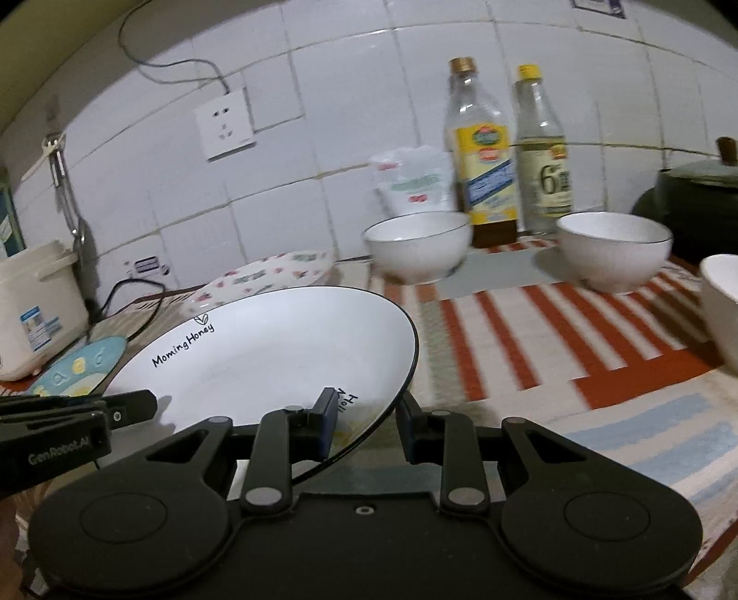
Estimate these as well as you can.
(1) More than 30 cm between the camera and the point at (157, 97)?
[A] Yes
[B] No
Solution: [A]
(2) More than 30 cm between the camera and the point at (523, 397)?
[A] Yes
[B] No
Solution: [B]
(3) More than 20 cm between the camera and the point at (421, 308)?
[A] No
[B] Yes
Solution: [B]
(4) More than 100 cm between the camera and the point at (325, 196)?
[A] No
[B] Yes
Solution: [A]
